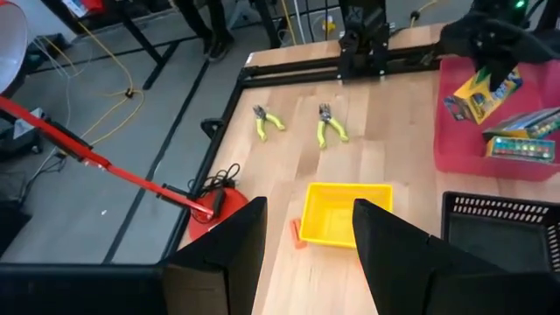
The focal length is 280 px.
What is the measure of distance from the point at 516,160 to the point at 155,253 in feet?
5.901

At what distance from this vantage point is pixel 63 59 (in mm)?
4296

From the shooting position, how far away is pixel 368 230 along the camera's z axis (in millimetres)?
89

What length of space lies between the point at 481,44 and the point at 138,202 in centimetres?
212.6

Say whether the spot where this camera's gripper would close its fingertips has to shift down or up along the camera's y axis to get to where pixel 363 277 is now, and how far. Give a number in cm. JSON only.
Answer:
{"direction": "down", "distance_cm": 18.1}

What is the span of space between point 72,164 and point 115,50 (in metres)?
1.982

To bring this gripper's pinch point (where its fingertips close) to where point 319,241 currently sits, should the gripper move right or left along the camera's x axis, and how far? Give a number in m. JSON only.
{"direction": "right", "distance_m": 0.053}

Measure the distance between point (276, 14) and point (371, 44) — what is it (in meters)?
2.060

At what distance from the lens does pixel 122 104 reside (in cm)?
292.0

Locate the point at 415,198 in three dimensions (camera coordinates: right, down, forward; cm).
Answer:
(24.7, 7.0, 52.7)

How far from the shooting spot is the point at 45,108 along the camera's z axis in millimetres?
3454

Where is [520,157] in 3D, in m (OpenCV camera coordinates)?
(0.353, -0.004, 0.416)

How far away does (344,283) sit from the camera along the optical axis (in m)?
0.486

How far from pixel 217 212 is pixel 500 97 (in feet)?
1.857

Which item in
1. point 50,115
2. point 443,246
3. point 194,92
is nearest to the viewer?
point 443,246

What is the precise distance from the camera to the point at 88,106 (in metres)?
3.135

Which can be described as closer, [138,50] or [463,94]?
[463,94]

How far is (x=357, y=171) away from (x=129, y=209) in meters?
1.903

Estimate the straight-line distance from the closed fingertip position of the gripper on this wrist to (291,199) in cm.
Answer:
51.0

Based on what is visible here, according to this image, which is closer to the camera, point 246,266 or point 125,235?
point 246,266

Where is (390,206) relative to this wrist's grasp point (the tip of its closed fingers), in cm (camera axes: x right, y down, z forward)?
(17.3, 5.8, 37.0)

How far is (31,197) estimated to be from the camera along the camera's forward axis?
8.203 ft

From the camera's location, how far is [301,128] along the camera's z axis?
719mm

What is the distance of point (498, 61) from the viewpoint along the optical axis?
43.0 cm

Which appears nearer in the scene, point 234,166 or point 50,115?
point 234,166

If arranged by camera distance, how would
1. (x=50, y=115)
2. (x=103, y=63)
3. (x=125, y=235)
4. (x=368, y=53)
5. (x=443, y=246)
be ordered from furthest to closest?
(x=103, y=63)
(x=50, y=115)
(x=125, y=235)
(x=368, y=53)
(x=443, y=246)

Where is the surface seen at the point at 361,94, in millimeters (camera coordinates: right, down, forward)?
(200, -166, 715)
